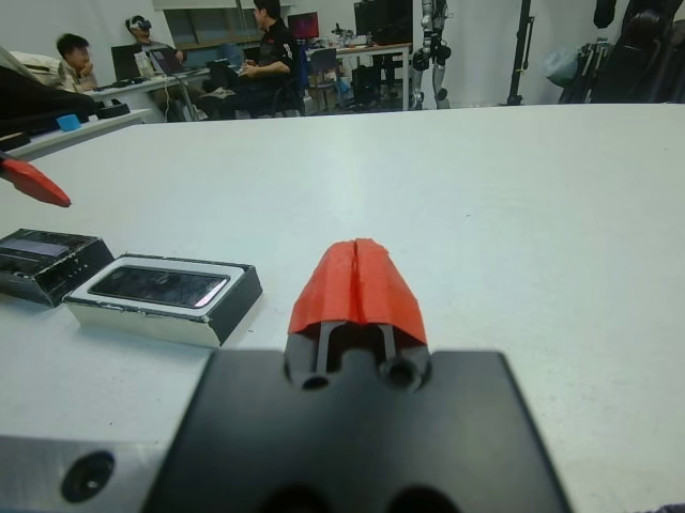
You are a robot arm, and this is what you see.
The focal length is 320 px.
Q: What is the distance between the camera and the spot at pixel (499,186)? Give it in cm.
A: Around 29.3 cm.
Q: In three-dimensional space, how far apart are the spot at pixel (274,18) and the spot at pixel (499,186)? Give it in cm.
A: Around 244.3 cm.
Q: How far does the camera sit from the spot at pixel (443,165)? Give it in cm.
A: Around 34.9 cm.
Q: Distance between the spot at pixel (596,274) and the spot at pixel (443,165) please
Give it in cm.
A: Around 20.8 cm.
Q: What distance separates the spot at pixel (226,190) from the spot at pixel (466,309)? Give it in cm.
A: Around 29.7 cm.
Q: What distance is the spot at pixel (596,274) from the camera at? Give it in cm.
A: Around 18.6 cm.
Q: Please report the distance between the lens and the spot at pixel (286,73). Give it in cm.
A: Around 211.0 cm.
